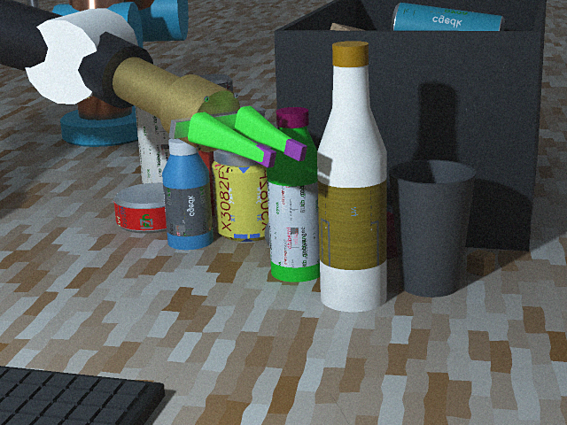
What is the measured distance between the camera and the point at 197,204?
3.132 feet

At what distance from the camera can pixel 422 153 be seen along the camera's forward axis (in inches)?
36.50

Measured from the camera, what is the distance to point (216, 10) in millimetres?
2987

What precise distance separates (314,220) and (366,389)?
0.220 m

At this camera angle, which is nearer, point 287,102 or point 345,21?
point 287,102

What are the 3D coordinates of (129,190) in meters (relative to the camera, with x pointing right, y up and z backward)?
(-0.176, 0.025, -1.055)

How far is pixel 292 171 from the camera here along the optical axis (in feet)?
2.760

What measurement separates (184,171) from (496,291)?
1.095ft

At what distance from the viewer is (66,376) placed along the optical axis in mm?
685

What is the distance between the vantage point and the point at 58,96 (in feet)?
2.801

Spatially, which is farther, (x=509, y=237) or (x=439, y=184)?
(x=509, y=237)

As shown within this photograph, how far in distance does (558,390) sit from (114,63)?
0.464 m

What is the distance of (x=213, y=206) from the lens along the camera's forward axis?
3.489ft

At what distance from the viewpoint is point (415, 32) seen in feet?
2.918

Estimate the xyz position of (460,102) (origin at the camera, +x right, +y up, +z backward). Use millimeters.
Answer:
(173, 108, -900)

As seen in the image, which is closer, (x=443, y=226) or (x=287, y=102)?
(x=443, y=226)

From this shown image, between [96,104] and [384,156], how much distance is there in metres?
0.722

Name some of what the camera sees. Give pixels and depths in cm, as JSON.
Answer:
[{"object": "bottle", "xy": [352, 190], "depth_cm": 77.4}, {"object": "cup", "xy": [431, 223], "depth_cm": 80.3}]
